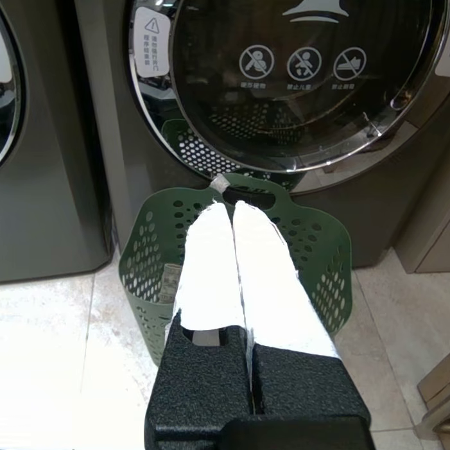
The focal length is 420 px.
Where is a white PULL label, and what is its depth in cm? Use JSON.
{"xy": [151, 26], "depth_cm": 58.6}
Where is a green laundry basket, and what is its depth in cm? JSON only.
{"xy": [316, 235], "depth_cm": 81.8}
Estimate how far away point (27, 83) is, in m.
0.663
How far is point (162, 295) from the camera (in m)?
0.928
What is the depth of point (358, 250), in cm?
101.5
